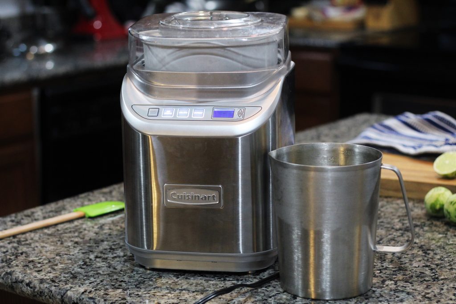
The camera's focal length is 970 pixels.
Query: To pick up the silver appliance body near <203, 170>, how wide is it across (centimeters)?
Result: 18.9 centimeters
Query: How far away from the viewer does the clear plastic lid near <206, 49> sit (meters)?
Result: 1.248 meters
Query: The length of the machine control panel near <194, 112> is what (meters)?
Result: 0.156 meters
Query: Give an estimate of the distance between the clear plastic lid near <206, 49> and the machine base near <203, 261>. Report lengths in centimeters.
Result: 27.2 centimeters
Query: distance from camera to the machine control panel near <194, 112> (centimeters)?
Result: 122.4 centimeters
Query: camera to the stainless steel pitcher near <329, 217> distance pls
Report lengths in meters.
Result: 1.156 meters
